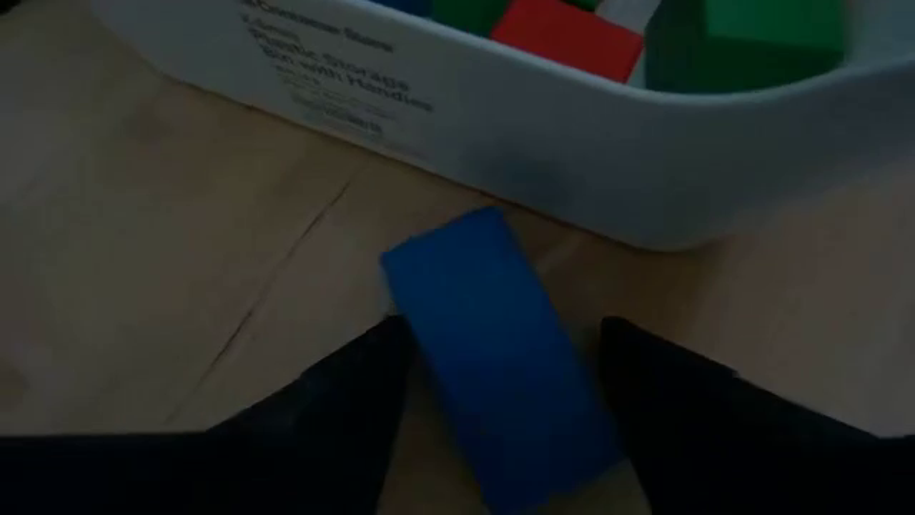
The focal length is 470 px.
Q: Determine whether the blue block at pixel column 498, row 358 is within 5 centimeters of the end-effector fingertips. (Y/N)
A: Y
